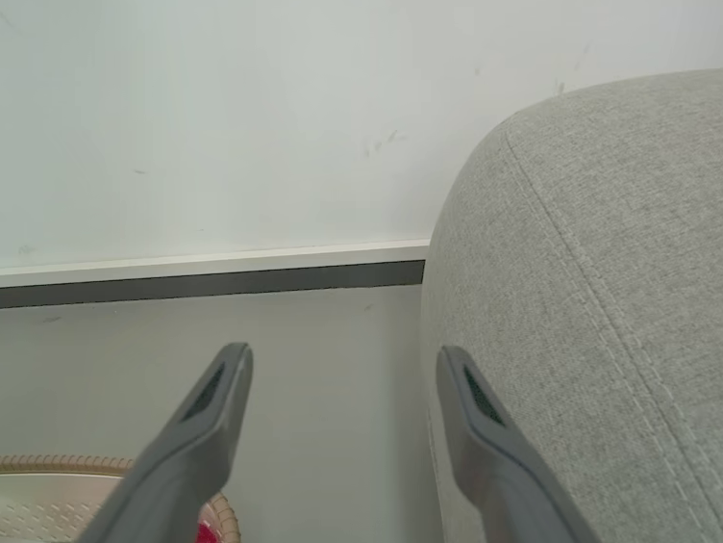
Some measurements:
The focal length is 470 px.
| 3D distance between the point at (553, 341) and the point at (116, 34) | 52 cm |
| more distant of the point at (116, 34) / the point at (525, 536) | the point at (116, 34) |
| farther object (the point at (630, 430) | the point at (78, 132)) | the point at (78, 132) |
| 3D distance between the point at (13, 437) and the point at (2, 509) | 21 cm |
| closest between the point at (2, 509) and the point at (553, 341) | the point at (553, 341) |
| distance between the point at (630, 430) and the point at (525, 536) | 9 cm |
